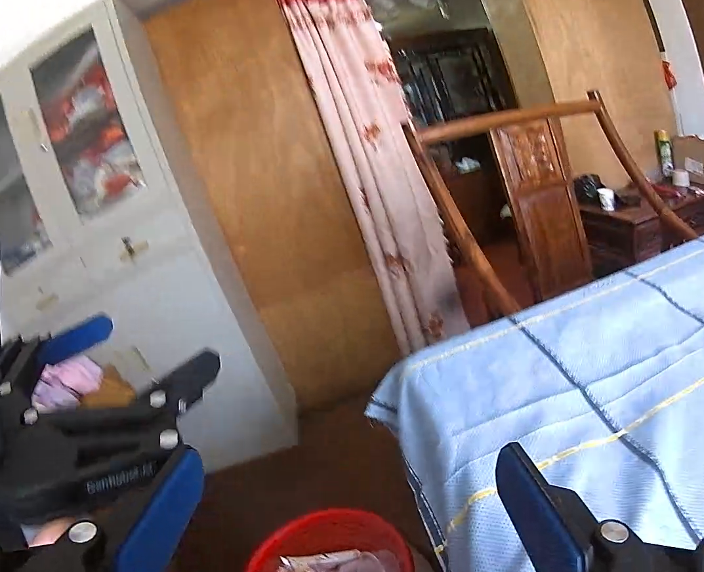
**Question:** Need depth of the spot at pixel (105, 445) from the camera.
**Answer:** The camera is 0.12 m from the spot at pixel (105, 445).

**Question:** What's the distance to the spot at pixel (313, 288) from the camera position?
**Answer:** The depth is 1.72 m.

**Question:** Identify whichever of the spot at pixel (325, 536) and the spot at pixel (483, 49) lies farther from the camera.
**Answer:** That's the spot at pixel (483, 49).

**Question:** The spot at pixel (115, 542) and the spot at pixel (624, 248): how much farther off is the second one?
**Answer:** Roughly 1.43 m farther from the camera.

